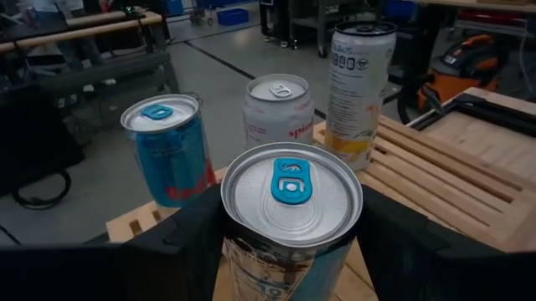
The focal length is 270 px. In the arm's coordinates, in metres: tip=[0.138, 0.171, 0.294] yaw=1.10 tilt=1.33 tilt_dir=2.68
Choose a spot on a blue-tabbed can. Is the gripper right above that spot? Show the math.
Blue-tabbed can: at (291, 196)
Where the gripper would land: (294, 200)
Error right in the picture ≈ -0.001 m
Error up in the picture ≈ -0.013 m
Picture right, in the arm's axes = (cos(yaw), sin(yaw)) = (cos(1.10), sin(1.10)) = (0.454, 0.891)
Picture up, in the arm's axes = (-sin(yaw), cos(yaw)) = (-0.891, 0.454)
Move = error right × picture right + error up × picture up = -0.001 × (0.454, 0.891) + (-0.013) × (-0.891, 0.454) = (0.011, -0.007) m
New position = tip + move = (0.138, 0.171) + (0.011, -0.007) = (0.149, 0.164) m
Distance to move = √(0.011² + (-0.007)²) = 0.013 m
Lined up (within 0.02 m)? 0.013 < 0.02, so yes
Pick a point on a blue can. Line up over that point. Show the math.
Blue can: at (167, 150)
Where the gripper would land: (294, 200)
Error right in the picture ≈ -0.076 m
Error up in the picture ≈ 0.066 m
Picture right, in the arm's axes = (cos(yaw), sin(yaw)) = (cos(1.10), sin(1.10)) = (0.454, 0.891)
Picture up, in the arm's axes = (-sin(yaw), cos(yaw)) = (-0.891, 0.454)
Move = error right × picture right + error up × picture up = -0.076 × (0.454, 0.891) + 0.066 × (-0.891, 0.454) = (-0.093, -0.038) m
New position = tip + move = (0.138, 0.171) + (-0.093, -0.038) = (0.045, 0.133) m
Distance to move = √((-0.093)² + (-0.038)²) = 0.100 m
Lined up before the move (within 0.02 m)? 0.100 ≥ 0.02, so no
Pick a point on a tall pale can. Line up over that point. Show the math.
Tall pale can: at (360, 84)
Where the gripper would land: (294, 200)
Error right in the picture ≈ 0.073 m
Error up in the picture ≈ 0.163 m
Picture right, in the arm's axes = (cos(yaw), sin(yaw)) = (cos(1.10), sin(1.10)) = (0.454, 0.891)
Picture up, in the arm's axes = (-sin(yaw), cos(yaw)) = (-0.891, 0.454)
Move = error right × picture right + error up × picture up = 0.073 × (0.454, 0.891) + 0.163 × (-0.891, 0.454) = (-0.112, 0.139) m
New position = tip + move = (0.138, 0.171) + (-0.112, 0.139) = (0.026, 0.310) m
Distance to move = √((-0.112)² + 0.139²) = 0.179 m
Lined up before the move (within 0.02 m)? 0.179 ≥ 0.02, so no
